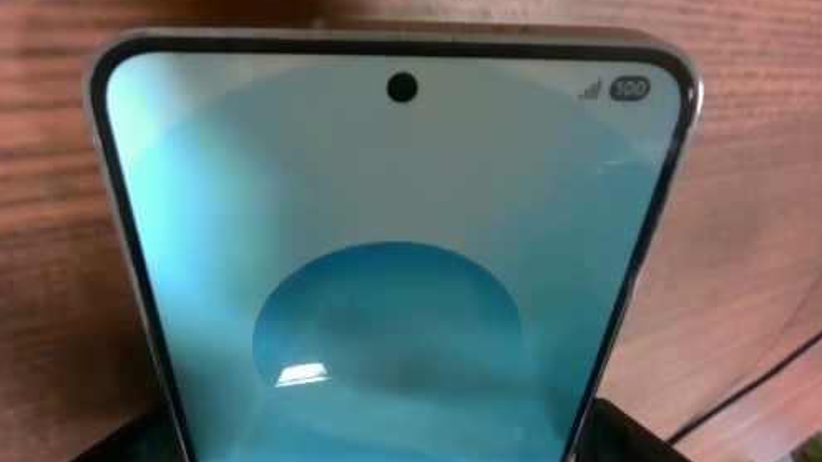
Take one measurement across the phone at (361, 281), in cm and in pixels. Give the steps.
True span ≈ 6.8 cm
Edges: (135, 281), (635, 281)
Span in pixels = 635 − 135 = 500 px
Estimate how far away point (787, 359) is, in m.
0.330
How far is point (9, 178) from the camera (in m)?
0.065
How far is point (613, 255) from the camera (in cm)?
7.4
